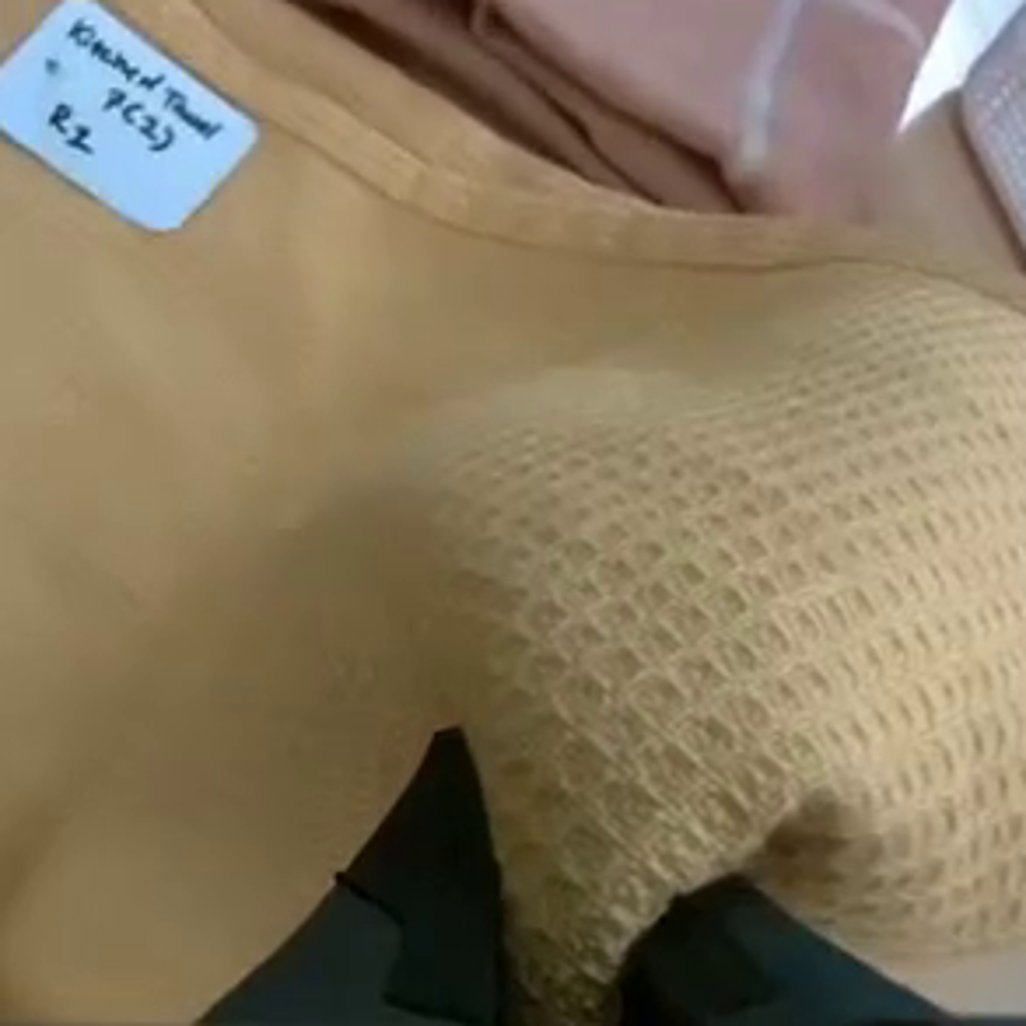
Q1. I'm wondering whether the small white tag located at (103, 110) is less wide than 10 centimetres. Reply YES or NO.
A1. YES

